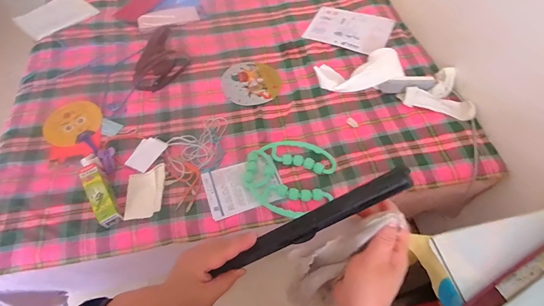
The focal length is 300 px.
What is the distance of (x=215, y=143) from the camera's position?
3.071 feet

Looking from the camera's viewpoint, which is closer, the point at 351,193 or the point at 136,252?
the point at 351,193

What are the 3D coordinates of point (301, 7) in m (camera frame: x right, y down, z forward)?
(0.127, -0.634, 1.303)

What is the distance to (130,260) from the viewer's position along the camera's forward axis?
30.38 inches

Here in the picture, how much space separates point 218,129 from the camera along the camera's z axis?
0.961 m

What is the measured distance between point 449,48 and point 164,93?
121.4cm

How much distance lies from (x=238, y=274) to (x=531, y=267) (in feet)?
1.702

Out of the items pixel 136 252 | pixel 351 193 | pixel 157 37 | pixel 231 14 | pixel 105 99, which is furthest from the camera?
pixel 231 14

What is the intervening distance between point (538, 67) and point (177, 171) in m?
1.275

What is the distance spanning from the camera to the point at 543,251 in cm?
54.3

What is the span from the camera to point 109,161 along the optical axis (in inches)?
34.10

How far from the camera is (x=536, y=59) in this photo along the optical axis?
3.444ft

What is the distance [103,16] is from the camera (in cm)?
126.4

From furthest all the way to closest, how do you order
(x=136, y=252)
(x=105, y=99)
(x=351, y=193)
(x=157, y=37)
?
(x=157, y=37), (x=105, y=99), (x=136, y=252), (x=351, y=193)

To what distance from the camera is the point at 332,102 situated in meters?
1.038

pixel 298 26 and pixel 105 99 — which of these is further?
pixel 298 26

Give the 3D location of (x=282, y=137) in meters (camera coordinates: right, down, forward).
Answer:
(0.034, -0.049, 0.946)

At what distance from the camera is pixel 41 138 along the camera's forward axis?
0.904 metres

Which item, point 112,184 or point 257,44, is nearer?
point 112,184

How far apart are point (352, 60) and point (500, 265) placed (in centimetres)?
80.4

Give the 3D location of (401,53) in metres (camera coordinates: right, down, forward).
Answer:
(0.489, -0.374, 1.124)

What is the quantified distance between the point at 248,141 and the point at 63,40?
868mm

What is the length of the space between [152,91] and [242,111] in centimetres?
32.0
